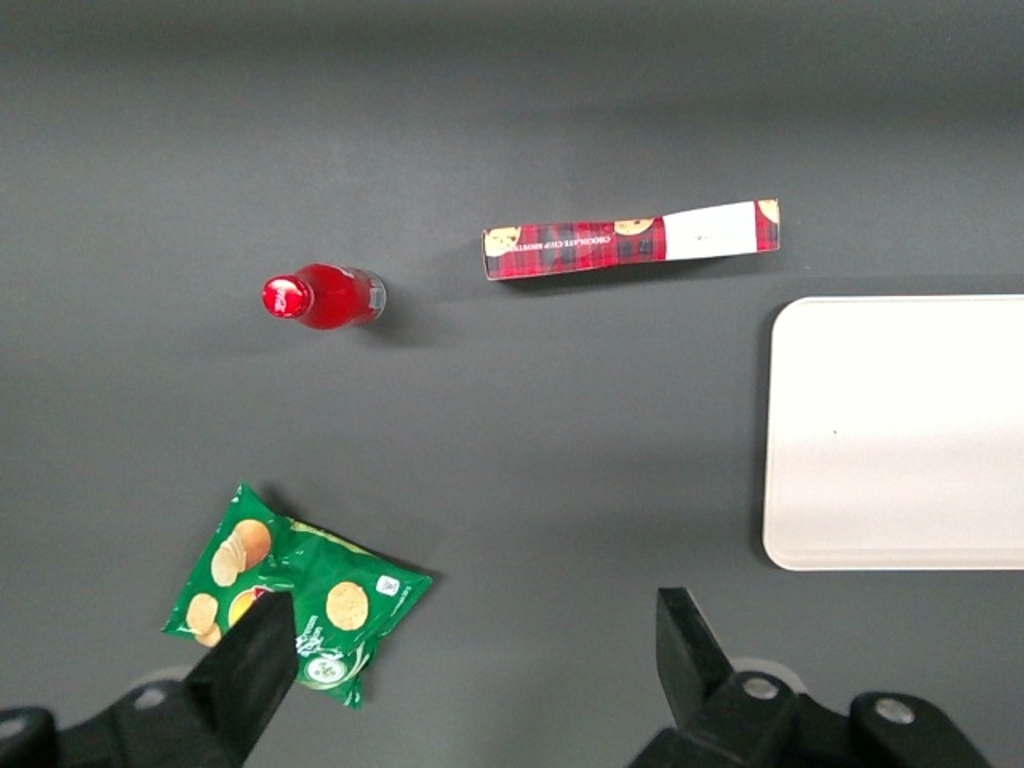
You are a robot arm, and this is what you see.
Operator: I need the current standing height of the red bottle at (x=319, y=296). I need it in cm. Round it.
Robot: I'd say 18 cm.
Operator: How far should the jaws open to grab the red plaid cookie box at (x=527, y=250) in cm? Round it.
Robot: 3 cm or so.
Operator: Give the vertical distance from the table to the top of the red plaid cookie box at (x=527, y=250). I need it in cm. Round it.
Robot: Its top is 9 cm up.
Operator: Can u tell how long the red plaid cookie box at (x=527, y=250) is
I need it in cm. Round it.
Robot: I make the red plaid cookie box at (x=527, y=250) about 23 cm.
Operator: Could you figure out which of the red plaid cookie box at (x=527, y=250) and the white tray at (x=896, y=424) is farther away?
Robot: I think the white tray.
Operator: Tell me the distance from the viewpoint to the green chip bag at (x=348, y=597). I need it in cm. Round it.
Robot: It's roughly 57 cm from the lens.
